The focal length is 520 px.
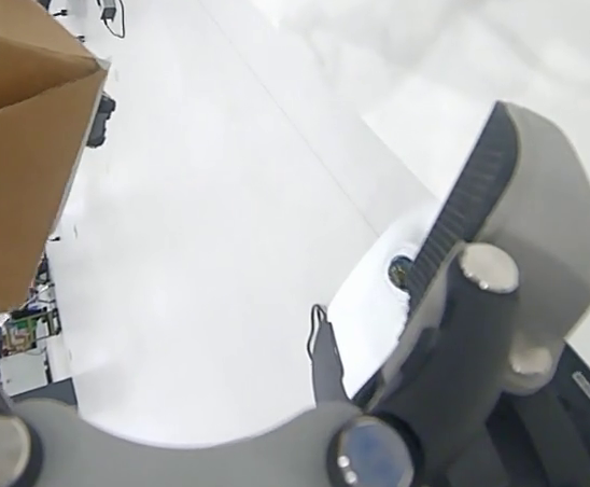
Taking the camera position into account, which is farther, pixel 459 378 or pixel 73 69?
pixel 73 69

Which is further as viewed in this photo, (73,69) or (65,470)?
(73,69)

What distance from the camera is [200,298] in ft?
7.972

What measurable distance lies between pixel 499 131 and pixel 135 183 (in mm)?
2913

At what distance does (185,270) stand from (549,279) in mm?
2486

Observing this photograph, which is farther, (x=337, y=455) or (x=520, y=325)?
(x=520, y=325)

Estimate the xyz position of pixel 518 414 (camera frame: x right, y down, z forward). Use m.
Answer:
(0.031, 0.023, 0.088)

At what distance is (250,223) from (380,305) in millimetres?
1167

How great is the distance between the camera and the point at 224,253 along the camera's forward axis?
216.2cm

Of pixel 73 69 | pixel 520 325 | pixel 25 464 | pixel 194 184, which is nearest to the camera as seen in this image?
pixel 25 464

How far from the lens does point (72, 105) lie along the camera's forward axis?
0.390 ft

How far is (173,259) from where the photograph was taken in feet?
8.527

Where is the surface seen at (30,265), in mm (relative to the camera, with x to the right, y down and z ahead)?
(-71, 8, 141)

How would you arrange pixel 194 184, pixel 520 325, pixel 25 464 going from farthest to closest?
1. pixel 194 184
2. pixel 520 325
3. pixel 25 464

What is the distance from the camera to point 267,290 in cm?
196.2

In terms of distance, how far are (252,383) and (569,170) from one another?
2.181 meters

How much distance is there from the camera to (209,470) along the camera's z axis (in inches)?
2.62

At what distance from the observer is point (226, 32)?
1819mm

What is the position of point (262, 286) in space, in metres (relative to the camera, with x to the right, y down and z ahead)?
(-0.098, 0.144, 1.980)

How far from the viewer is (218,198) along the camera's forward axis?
2.118m

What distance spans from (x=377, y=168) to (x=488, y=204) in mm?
1355

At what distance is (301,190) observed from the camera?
168.4 cm
